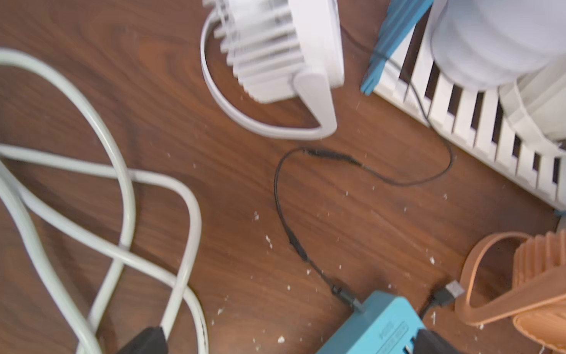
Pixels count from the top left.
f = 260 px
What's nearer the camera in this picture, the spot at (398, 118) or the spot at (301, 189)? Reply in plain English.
Of the spot at (398, 118) and the spot at (301, 189), nearest the camera position is the spot at (301, 189).
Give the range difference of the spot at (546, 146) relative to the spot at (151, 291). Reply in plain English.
Along the optical axis, the spot at (546, 146) is offset behind the spot at (151, 291) by 9.4 centimetres.
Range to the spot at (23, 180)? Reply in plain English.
The camera is separated from the spot at (23, 180) by 17.6 centimetres.
